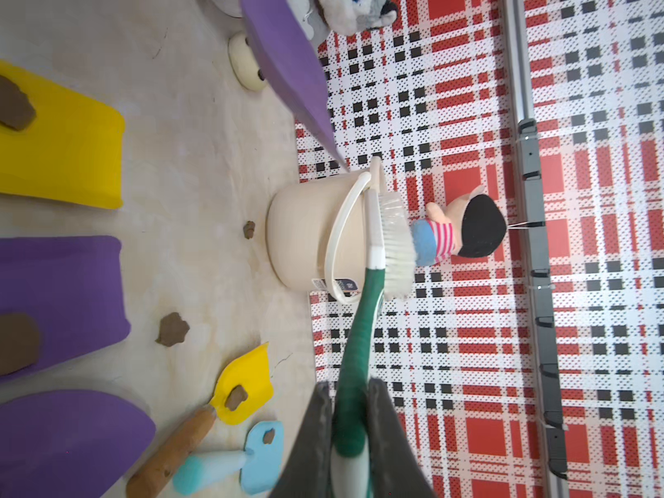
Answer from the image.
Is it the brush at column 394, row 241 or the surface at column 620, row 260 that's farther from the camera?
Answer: surface at column 620, row 260
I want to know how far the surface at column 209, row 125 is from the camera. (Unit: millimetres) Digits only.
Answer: 339
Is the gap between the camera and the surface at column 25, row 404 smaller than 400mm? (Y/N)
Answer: Y.
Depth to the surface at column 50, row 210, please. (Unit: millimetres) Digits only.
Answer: 187
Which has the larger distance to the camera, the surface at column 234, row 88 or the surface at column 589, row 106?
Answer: surface at column 589, row 106
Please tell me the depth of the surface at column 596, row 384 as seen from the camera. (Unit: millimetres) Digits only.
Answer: 490
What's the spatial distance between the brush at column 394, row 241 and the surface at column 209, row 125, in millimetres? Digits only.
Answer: 289
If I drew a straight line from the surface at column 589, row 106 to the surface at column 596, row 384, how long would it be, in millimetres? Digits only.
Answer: 480
